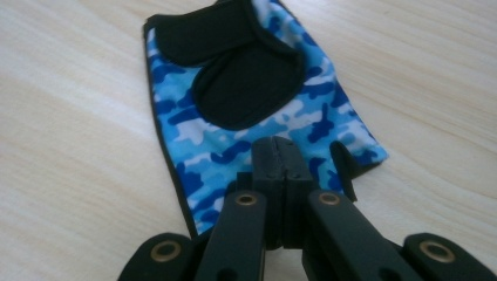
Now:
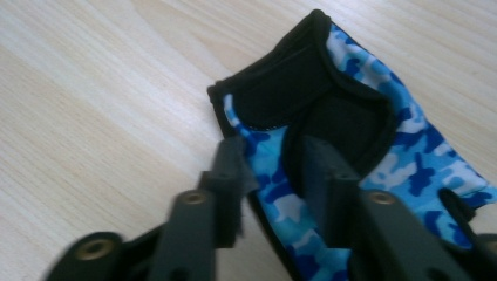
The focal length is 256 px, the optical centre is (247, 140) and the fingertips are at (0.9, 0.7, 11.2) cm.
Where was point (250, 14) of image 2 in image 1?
out of view
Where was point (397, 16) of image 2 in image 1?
out of view
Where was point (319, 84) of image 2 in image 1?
[241, 35]
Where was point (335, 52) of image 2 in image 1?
[260, 9]
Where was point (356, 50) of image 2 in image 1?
[277, 9]
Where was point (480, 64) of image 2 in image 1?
[391, 4]
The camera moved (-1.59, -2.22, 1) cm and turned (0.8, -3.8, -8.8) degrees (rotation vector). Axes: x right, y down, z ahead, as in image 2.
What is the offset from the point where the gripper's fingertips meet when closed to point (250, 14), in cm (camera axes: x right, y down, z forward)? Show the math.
In image 1: out of view, so can't triangulate
Depth by eye ≈ 14.7 cm
Right of the camera = (x − centre x) × depth ÷ focal length = (250 − 247) × 14.7 ÷ 256 = 0.2 cm
Down from the camera = (y − centre y) × depth ÷ focal length = (14 − 140) × 14.7 ÷ 256 = -7.2 cm
Offset = (right, down, depth) − fingertips = (0.2, -7.2, 14.7) − (0.9, 0.7, 11.2) = (-0.7, -7.9, 3.5) cm
Between the fingers? no
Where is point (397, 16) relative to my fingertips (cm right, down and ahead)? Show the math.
In image 1: out of view, so can't triangulate
Depth by eye ≈ 15.2 cm
Right of the camera = (x − centre x) × depth ÷ focal length = (397 − 247) × 15.2 ÷ 256 = 8.9 cm
Down from the camera = (y − centre y) × depth ÷ focal length = (16 − 140) × 15.2 ÷ 256 = -7.4 cm
Offset = (right, down, depth) − fingertips = (8.9, -7.4, 15.2) − (0.9, 0.7, 11.2) = (8.0, -8.1, 4.0) cm
Between the fingers? no
